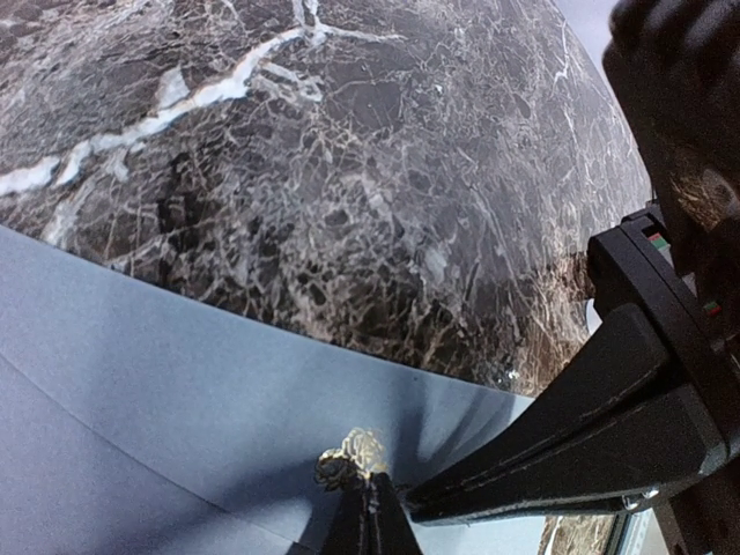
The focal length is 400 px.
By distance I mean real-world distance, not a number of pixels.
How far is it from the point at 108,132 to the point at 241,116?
0.035 metres

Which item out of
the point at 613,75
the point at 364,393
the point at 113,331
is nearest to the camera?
the point at 613,75

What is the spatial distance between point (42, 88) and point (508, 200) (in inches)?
6.85

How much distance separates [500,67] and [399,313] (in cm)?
16.6

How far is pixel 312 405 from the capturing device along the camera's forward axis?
0.308 ft

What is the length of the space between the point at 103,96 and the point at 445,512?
0.438 ft

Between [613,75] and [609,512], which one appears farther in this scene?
[609,512]

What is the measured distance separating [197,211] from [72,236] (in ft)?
0.097

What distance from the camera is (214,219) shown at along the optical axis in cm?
8.8

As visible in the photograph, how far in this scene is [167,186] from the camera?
82 mm

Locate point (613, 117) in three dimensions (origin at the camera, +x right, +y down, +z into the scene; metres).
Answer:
(0.283, -0.180, 0.355)

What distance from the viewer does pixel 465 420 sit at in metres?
0.125

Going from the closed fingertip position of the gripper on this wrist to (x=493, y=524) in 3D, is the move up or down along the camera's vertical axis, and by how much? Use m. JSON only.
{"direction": "down", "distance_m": 0.040}

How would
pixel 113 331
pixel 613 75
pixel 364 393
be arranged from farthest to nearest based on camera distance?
pixel 364 393
pixel 113 331
pixel 613 75

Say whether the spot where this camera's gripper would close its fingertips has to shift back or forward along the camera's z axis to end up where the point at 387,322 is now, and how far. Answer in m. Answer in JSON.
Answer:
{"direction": "forward", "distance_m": 0.021}

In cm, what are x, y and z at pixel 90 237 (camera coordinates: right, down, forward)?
(-5.7, -0.9, 7.0)

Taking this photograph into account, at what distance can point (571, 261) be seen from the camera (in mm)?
199

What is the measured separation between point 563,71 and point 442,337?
11.15 inches

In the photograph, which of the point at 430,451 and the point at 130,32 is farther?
the point at 430,451

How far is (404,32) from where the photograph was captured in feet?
0.480

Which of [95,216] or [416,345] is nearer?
[95,216]

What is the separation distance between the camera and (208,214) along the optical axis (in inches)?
3.45

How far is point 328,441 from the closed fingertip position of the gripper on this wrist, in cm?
1.7

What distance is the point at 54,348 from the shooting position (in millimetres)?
62

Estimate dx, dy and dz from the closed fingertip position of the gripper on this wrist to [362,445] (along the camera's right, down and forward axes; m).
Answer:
(-0.002, -0.010, 0.007)

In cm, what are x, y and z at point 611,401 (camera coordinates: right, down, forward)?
(5.5, 2.7, 7.2)

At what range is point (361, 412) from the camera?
0.334 feet
